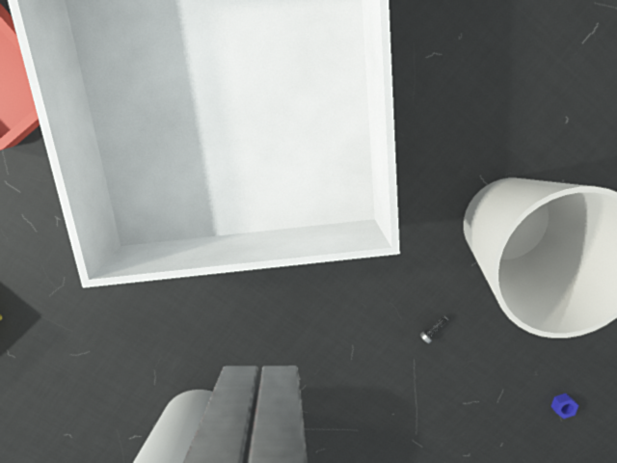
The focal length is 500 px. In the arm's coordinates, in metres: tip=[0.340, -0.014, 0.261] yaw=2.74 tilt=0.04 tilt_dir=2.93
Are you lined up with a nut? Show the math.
Nut: at (567, 409)
Going straight down, the gripper lands at: (279, 172)
Gap right in the picture ≈ 0.232 m
Gap up in the picture ≈ -0.201 m
Picture right, in the arm's axes = (cos(yaw), sin(yaw)) = (cos(2.74), sin(2.74)) = (-0.920, 0.391)
Picture up, in the arm's axes = (-sin(yaw), cos(yaw)) = (-0.391, -0.920)
Move = gap right * picture right + gap up * picture up = 0.232 * (-0.920, 0.391) + (-0.201) * (-0.391, -0.920) = (-0.135, 0.276) m
Goal = tip + move = (0.340, -0.014) + (-0.135, 0.276) = (0.205, 0.262) m
Length of the move = sqrt((-0.135)^2 + 0.276^2) = 0.307 m
Lined up (within 0.02 m)? 0.307 >= 0.02, so no
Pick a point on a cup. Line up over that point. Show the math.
Cup: at (548, 253)
Going straight down, the gripper lands at: (279, 172)
Gap right in the picture ≈ 0.188 m
Gap up in the picture ≈ -0.058 m
Picture right, in the arm's axes = (cos(yaw), sin(yaw)) = (cos(2.74), sin(2.74)) = (-0.920, 0.391)
Picture up, in the arm's axes = (-sin(yaw), cos(yaw)) = (-0.391, -0.920)
Move = gap right * picture right + gap up * picture up = 0.188 * (-0.920, 0.391) + (-0.058) * (-0.391, -0.920) = (-0.150, 0.127) m
Goal = tip + move = (0.340, -0.014) + (-0.150, 0.127) = (0.190, 0.113) m
Length of the move = sqrt((-0.150)^2 + 0.127^2) = 0.197 m
Lined up before the move (within 0.02 m)? 0.197 >= 0.02, so no
